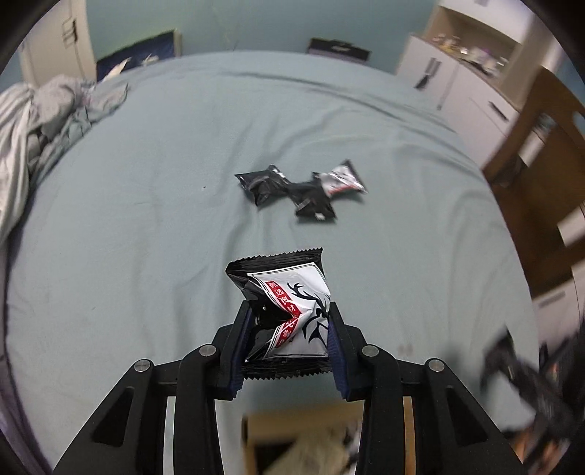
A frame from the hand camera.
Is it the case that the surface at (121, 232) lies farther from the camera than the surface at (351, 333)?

Yes.

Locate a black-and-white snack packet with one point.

(289, 311)

